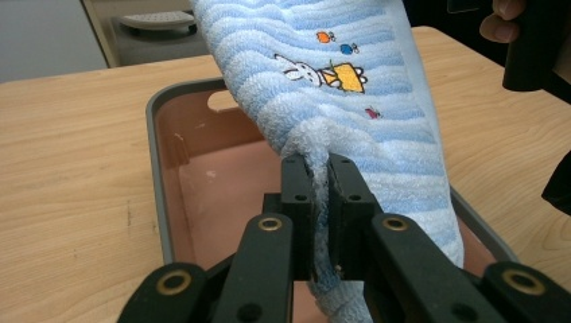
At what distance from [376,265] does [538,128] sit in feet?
1.59

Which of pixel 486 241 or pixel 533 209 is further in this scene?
pixel 533 209

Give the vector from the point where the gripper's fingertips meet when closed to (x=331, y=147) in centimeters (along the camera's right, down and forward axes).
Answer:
(0.8, -1.2, 0.4)

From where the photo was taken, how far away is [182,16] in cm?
169.4

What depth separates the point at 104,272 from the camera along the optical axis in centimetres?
23.5

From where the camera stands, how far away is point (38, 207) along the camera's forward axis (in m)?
0.27

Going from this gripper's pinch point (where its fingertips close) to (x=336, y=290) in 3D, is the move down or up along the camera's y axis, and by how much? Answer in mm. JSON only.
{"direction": "down", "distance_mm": 36}

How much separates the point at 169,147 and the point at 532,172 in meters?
0.42

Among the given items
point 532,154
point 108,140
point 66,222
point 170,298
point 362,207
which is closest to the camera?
point 170,298

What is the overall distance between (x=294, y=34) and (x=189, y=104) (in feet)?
0.49

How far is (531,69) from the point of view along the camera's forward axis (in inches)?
7.76

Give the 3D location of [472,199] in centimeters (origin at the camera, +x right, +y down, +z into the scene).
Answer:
(20.4, 4.2, 31.4)

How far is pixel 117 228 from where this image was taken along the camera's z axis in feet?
0.86

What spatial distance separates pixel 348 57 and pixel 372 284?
138mm

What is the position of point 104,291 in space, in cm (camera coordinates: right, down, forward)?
(-14.0, 10.2, 22.5)

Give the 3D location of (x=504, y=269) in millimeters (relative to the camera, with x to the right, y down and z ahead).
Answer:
(43, 21, 56)

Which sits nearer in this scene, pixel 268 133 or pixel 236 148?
pixel 268 133

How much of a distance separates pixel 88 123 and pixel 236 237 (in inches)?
9.58

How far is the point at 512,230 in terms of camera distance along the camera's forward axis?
0.955 ft

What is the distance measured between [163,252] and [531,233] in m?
0.34

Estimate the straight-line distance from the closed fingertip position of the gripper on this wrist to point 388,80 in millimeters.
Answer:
95

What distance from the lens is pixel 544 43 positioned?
18.9 cm

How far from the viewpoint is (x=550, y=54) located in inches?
7.54

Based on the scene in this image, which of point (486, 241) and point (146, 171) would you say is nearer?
point (486, 241)

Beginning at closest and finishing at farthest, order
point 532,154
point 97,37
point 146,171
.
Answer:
point 146,171 < point 532,154 < point 97,37

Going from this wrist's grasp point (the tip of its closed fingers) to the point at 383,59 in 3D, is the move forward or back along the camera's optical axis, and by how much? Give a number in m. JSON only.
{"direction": "forward", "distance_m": 0.064}

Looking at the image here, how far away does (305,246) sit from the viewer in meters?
0.08
